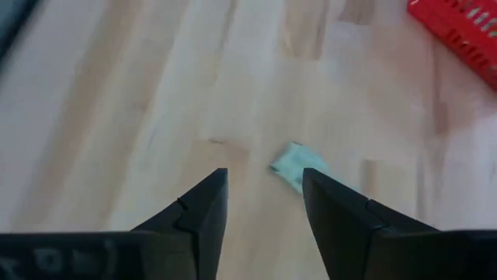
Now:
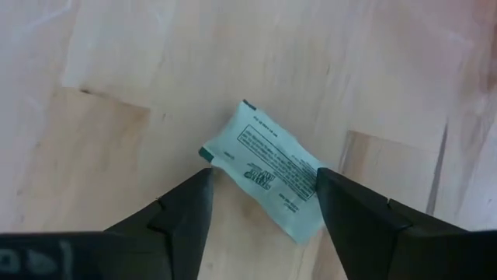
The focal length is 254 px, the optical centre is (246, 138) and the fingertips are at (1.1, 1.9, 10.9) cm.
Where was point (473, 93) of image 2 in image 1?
[430, 136]
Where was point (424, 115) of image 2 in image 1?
[407, 149]
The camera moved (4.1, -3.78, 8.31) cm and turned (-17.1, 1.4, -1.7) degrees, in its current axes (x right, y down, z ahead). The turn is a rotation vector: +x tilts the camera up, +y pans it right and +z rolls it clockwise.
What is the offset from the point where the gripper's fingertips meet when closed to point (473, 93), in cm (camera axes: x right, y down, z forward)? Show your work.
Same point in image 1: (430, 136)
Lens distortion: small
With the camera's turn undone = (430, 136) rotated by (17.1, -1.4, 1.7) degrees = (430, 64)
Disparity in x = 430 - 473 = -43 px
Pixels from centre = 430 - 246 = 184 px
Depth = (focal length * move right - pixels from centre * move ahead) / disparity = (254 * 4.1 - 184 * 8.31) / (-43) = (1041.4 - 1529.04) / (-43) = -487.64 / (-43) = 11.3 cm
Right of the camera = (x - centre x) * depth / focal length = (473 - 246) * 11.3 / 254 = 10.1 cm
Down from the camera = (y - centre y) * depth / focal length = (93 - 138) * 11.3 / 254 = -2.0 cm
From the fingertips = (right, down, depth) - fingertips = (10.1, -2.0, 11.3) - (1.1, 1.9, 10.9) = (9.0, -3.9, 0.4) cm
Would closing now pinch that exact spot? no
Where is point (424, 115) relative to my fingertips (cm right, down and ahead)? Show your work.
Same point in image 1: (407, 149)
Lens distortion: small
With the camera's turn undone = (407, 149) rotated by (17.1, -1.4, 1.7) degrees = (404, 77)
Disparity in y = 77 - 115 = -38 px
Pixels from centre = 77 - 138 = -61 px
Depth = (focal length * move down - pixels from centre * move ahead) / disparity = (254 * (-3.78) - (-61) * 8.31) / (-38) = (-960.12 - (-506.91)) / (-38) = -453.21 / (-38) = 11.9 cm
Right of the camera = (x - centre x) * depth / focal length = (424 - 246) * 11.9 / 254 = 8.3 cm
Down from the camera = (y - centre y) * depth / focal length = (115 - 138) * 11.9 / 254 = -1.1 cm
From the fingertips = (right, down, depth) - fingertips = (8.3, -1.1, 11.9) - (1.1, 1.9, 10.9) = (7.2, -3.0, 1.0) cm
Would closing now pinch that exact spot? no
